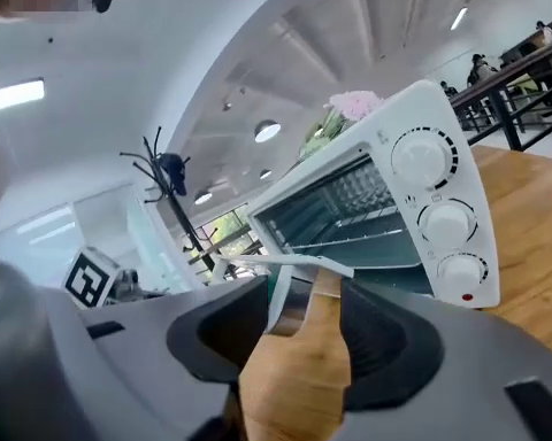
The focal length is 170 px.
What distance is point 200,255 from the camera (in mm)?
941

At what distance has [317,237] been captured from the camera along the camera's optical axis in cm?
45.9

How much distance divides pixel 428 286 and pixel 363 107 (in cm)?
27.6

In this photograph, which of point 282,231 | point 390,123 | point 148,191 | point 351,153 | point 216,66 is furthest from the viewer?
point 148,191

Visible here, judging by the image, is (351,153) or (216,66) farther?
(216,66)

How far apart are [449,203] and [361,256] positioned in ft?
0.617

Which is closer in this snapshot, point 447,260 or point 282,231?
point 447,260

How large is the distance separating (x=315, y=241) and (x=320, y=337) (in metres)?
0.231

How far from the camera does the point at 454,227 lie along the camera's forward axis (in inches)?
3.61

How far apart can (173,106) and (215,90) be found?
20.33 inches

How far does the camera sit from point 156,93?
5.086 ft

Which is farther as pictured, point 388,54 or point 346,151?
point 388,54

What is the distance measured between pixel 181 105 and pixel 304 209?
167.7cm

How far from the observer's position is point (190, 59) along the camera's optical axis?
1104 mm

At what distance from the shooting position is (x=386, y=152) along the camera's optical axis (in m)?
0.116

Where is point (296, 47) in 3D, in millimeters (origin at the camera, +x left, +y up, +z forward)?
(-270, 3574, 2574)

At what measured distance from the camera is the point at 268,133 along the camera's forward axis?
2.893m

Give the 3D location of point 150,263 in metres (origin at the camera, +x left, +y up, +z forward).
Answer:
(2.022, -0.723, 2.571)

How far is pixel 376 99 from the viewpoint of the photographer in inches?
7.93

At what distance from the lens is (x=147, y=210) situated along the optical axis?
2.268 meters

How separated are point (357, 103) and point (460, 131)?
0.190 meters

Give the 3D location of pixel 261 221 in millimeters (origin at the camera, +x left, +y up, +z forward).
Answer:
(34, -2, 415)

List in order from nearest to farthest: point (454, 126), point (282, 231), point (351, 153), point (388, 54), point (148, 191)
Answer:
point (454, 126)
point (351, 153)
point (282, 231)
point (148, 191)
point (388, 54)
